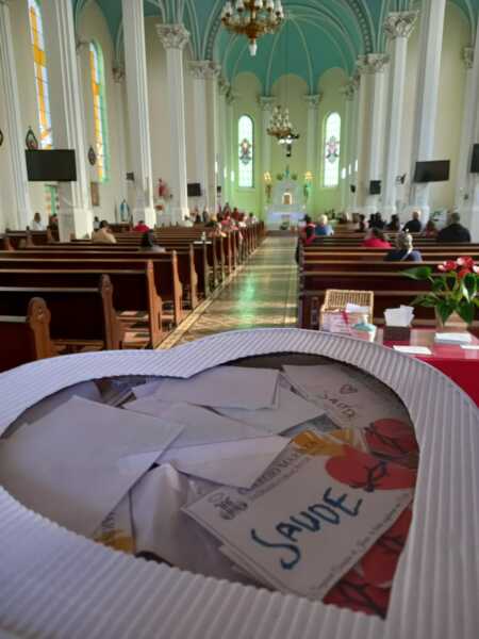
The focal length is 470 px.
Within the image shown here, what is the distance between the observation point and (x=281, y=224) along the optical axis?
26703 mm

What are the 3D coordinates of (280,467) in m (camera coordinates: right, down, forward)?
(0.06, 0.22, 0.71)

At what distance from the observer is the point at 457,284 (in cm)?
282

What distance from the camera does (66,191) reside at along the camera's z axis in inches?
360

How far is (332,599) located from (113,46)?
2080 cm

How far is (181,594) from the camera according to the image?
45cm

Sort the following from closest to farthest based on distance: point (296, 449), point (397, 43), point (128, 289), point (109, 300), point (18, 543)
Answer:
point (18, 543)
point (296, 449)
point (109, 300)
point (128, 289)
point (397, 43)

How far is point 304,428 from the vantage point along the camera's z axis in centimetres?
83

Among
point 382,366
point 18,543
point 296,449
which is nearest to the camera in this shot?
point 18,543

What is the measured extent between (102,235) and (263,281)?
3.10m

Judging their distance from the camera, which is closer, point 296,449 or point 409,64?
point 296,449

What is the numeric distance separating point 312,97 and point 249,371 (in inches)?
1103

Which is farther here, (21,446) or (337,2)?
(337,2)

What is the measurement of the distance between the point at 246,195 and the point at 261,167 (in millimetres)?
1739

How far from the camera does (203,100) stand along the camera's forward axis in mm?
18016

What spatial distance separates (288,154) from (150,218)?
11904 millimetres

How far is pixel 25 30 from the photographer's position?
12.3 meters

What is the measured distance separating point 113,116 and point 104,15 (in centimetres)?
342

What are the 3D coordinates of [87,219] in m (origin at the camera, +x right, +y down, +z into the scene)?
(-3.11, -2.04, 9.68)

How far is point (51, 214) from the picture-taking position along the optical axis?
14.2m

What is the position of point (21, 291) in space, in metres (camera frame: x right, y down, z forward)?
(-1.71, -0.22, 3.71)

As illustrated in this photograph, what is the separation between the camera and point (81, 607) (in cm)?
43
